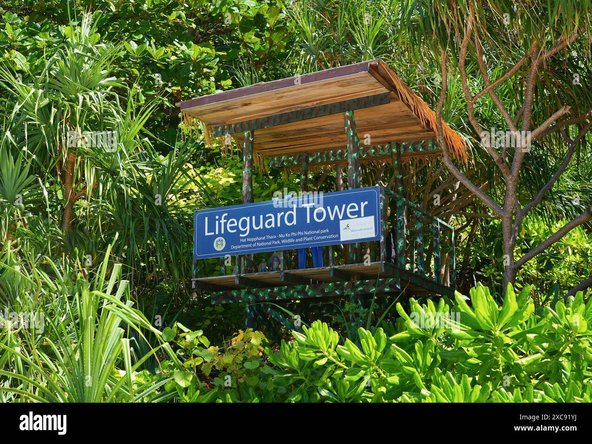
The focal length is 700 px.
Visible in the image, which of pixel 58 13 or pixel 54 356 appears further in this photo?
pixel 58 13

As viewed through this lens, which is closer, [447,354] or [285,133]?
[447,354]

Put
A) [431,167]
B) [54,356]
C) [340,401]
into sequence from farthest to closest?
[431,167], [54,356], [340,401]

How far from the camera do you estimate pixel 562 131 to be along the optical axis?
28.5 feet

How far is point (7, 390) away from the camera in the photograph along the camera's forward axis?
402 cm

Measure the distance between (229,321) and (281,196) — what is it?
6.82ft

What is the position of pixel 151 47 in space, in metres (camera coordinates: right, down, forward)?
(-2.03, -2.45, 9.80)

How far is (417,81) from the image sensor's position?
959cm

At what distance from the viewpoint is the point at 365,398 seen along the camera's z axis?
3.63m

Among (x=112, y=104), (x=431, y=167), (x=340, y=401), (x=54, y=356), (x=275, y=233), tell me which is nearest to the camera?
(x=340, y=401)

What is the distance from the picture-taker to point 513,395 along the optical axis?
10.1 ft

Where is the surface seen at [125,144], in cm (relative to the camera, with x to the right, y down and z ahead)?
(-191, -87, 781)

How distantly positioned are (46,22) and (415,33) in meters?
5.94

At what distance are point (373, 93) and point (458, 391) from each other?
4505 millimetres

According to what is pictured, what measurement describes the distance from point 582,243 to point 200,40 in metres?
7.19

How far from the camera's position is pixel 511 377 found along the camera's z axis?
3.42 meters

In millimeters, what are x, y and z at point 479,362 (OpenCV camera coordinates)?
(898, 690, 3409)

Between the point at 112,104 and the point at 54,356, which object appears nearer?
the point at 54,356

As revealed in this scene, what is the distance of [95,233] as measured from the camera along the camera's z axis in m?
7.63

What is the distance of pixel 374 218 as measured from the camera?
6.47 metres

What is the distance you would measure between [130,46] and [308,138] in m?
2.93

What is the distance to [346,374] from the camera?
12.2ft

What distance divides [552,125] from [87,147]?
5.47 m
